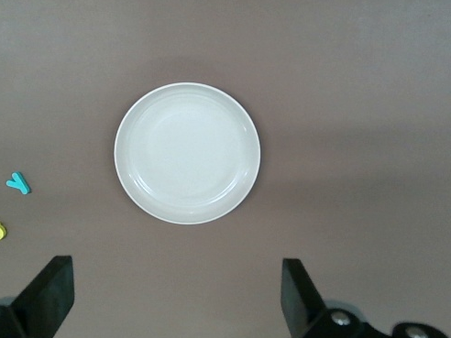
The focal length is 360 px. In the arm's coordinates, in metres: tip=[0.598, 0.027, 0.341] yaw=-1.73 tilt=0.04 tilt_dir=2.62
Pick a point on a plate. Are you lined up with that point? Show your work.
Plate: pixel (188, 148)
Spot straight below the gripper: (197, 142)
Offset right in the picture ≈ -0.014 m
Offset up in the picture ≈ -0.009 m
Picture right, in the arm's axes = (cos(yaw), sin(yaw)) = (cos(-1.73), sin(-1.73)) = (-0.159, -0.987)
Picture up, in the arm's axes = (-sin(yaw), cos(yaw)) = (0.987, -0.159)
Move = offset right × picture right + offset up × picture up = -0.014 × (-0.159, -0.987) + (-0.009) × (0.987, -0.159) = (-0.007, 0.015) m
Goal = tip + move = (0.598, 0.027) + (-0.007, 0.015) = (0.591, 0.042) m
Distance to move = √((-0.007)² + 0.015²) = 0.017 m
Lined up (within 0.02 m)? 0.017 < 0.02, so yes
